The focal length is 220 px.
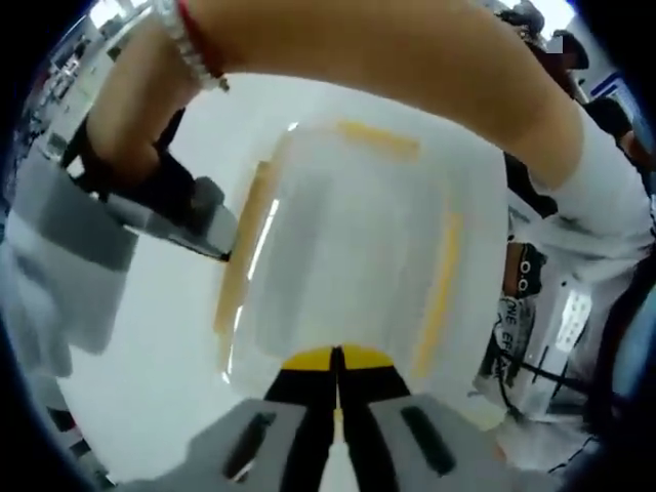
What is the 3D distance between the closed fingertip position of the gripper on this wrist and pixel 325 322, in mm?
72

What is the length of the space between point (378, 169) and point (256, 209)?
0.131 m

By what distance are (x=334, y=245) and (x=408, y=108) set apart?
0.203 metres

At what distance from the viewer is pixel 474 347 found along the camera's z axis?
0.196 m

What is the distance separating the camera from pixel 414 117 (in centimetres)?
22.4

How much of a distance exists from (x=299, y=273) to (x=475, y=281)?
19.3 cm

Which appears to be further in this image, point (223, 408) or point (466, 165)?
point (466, 165)

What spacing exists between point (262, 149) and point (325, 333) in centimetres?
20.0

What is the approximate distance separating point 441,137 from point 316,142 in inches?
6.17

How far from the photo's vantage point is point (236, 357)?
0.184 m

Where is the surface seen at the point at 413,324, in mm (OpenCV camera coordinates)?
(81, 79, 196)

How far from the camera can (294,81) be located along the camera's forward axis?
0.735 feet

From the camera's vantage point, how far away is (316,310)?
0.194m

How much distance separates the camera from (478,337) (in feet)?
0.649

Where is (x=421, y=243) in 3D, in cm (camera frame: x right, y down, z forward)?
(9.0, -0.2, 20.6)

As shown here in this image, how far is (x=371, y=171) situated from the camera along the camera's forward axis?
0.211 meters

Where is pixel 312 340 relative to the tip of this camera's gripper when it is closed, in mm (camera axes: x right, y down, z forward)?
(-17, 40, 66)

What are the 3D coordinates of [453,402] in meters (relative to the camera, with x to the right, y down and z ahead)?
(0.153, 0.198, 0.187)

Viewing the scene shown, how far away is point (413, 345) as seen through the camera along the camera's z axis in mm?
194

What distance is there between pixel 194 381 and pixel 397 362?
23.1 centimetres

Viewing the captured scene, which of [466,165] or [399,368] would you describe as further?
[466,165]

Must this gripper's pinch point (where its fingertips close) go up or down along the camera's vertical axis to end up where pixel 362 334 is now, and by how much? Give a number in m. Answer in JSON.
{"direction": "down", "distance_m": 0.034}

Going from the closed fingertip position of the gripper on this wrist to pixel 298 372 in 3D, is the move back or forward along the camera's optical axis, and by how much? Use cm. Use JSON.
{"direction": "back", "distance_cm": 4.9}

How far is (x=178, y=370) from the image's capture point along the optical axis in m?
0.176
